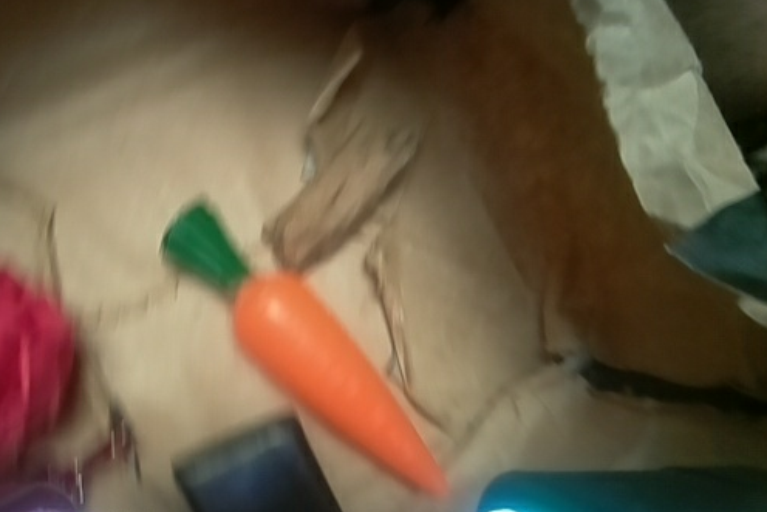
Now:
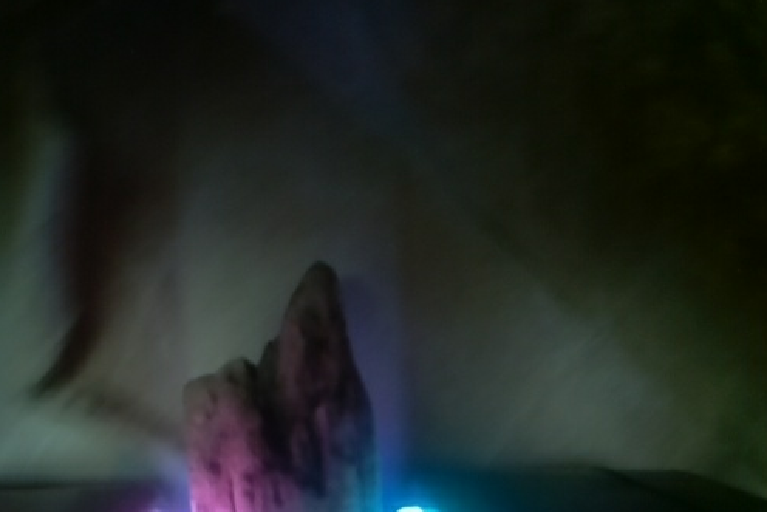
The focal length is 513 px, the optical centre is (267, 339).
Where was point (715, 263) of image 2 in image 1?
[514, 189]
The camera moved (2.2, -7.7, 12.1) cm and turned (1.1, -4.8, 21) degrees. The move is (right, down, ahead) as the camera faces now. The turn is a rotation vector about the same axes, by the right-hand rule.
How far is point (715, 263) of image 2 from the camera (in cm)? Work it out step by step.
In image 1: (514, 189)
Lens distortion: too large to triangulate
Depth ≈ 6.6 cm
